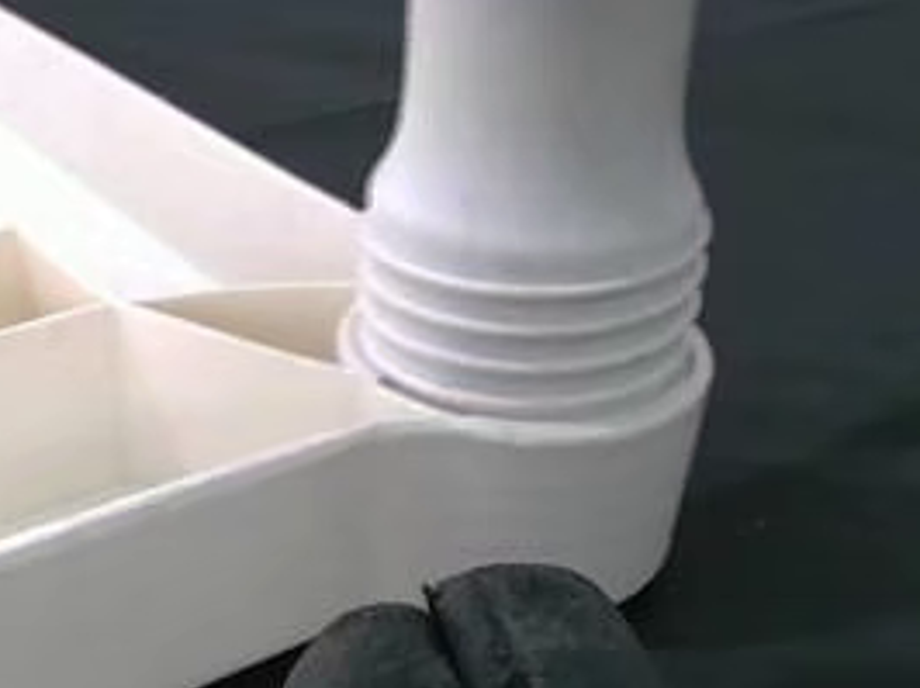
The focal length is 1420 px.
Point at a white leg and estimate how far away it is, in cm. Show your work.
Location: (537, 226)
Opposite edges: (391, 141), (694, 177)
Apparent span = √((694 − 391)² + (177 − 141)²) = 305 px
True span ≈ 4.0 cm
Distance = focal length × true span / apparent span = 1420 × 4.0 / 305 = 18.6 cm
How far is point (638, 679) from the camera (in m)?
0.080
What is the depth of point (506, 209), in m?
0.176
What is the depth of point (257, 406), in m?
0.203
